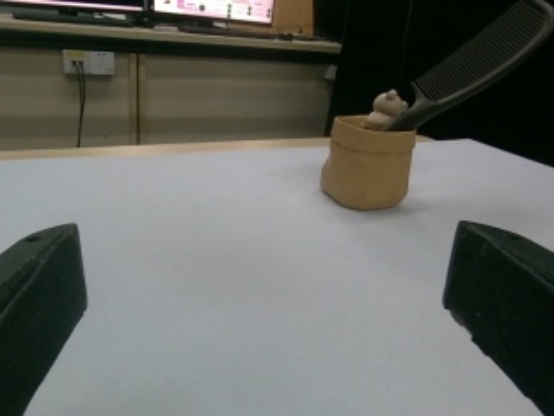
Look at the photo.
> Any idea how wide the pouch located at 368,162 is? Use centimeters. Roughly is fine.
I'd estimate 8 cm.
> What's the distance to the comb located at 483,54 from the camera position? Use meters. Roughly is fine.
The camera is 0.32 m from the comb located at 483,54.
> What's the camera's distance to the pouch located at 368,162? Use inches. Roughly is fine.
About 14 in.
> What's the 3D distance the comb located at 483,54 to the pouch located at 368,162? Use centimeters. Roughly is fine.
I'd say 13 cm.
